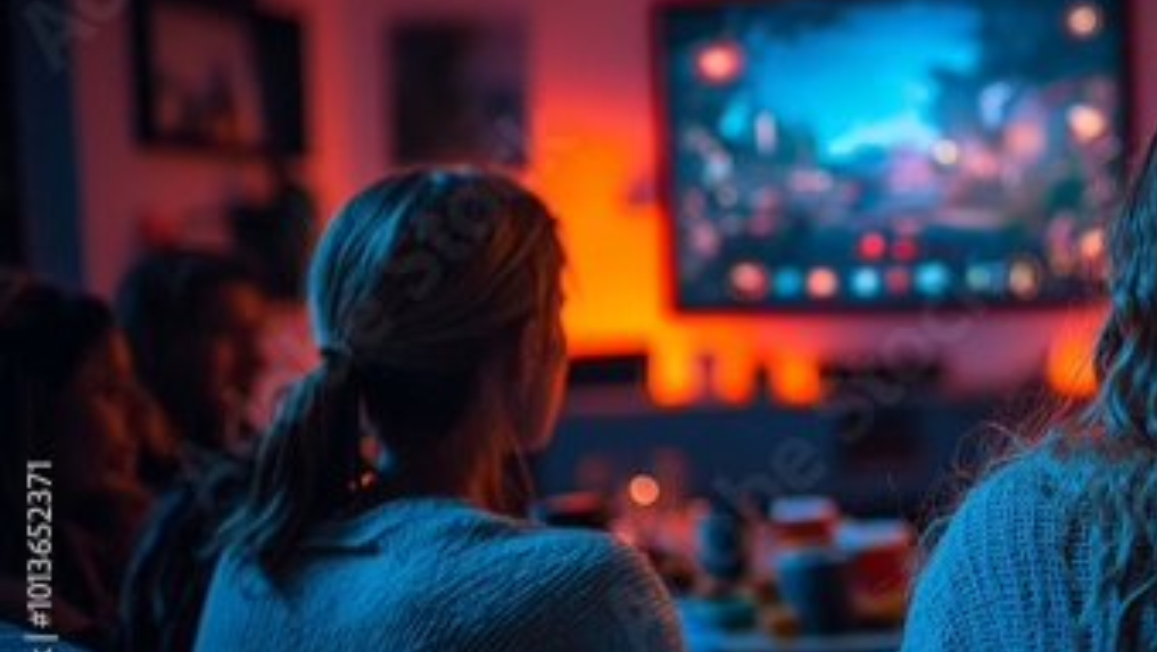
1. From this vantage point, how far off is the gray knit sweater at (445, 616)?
231.6 centimeters
